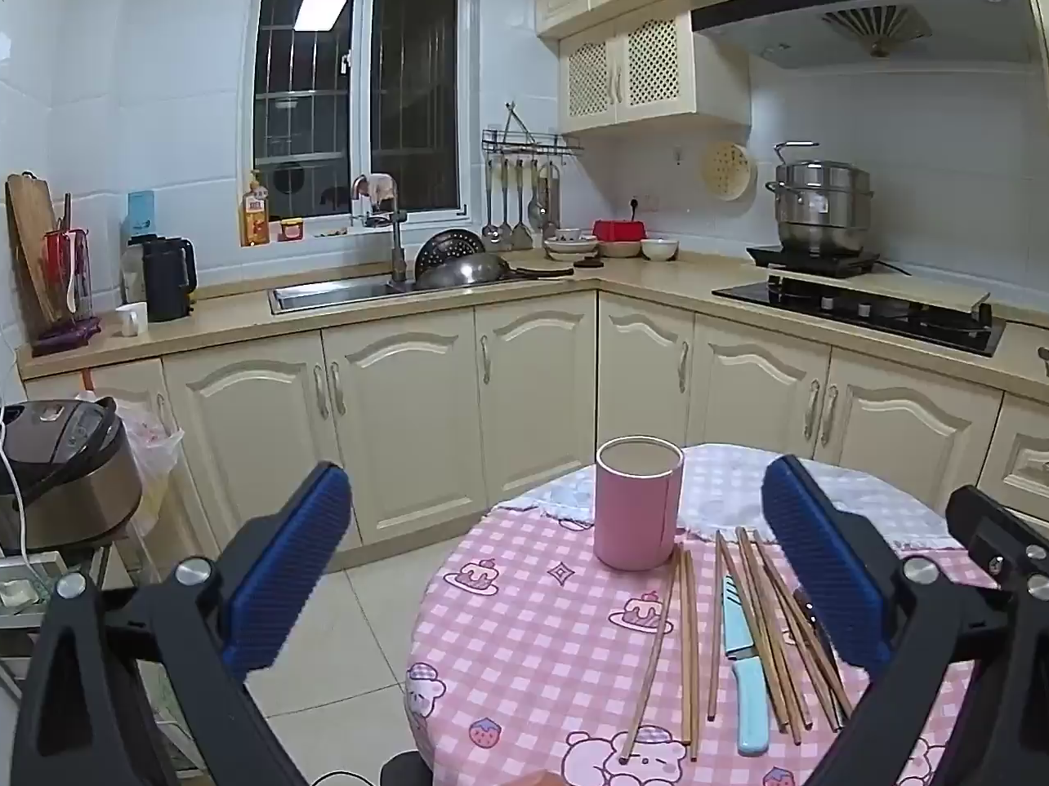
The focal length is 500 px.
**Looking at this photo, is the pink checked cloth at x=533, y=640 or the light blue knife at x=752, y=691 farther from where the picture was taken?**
The pink checked cloth

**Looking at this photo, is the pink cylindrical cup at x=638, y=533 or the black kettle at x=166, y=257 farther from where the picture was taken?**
The black kettle

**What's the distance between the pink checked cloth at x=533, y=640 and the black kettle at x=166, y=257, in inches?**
52.8 inches

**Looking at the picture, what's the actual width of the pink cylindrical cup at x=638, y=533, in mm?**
76 millimeters

